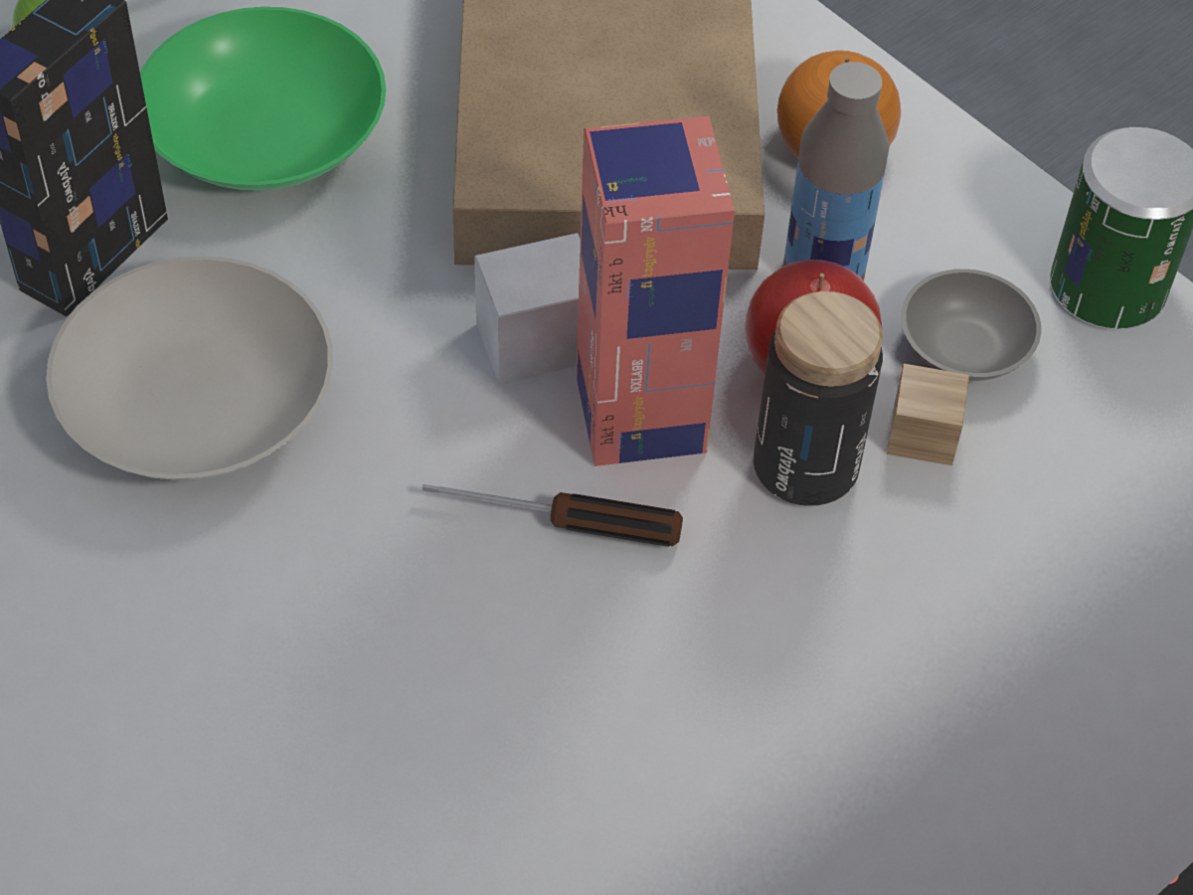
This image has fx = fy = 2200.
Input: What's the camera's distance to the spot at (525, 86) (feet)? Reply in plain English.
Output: I'd estimate 4.6 ft.
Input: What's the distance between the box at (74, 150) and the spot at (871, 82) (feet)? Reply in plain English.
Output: Roughly 1.5 ft.
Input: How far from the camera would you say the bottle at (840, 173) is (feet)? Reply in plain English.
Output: Maybe 4.2 ft.
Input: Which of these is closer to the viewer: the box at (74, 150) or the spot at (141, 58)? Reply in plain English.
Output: The box at (74, 150) is closest.
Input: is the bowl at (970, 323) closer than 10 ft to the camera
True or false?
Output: True
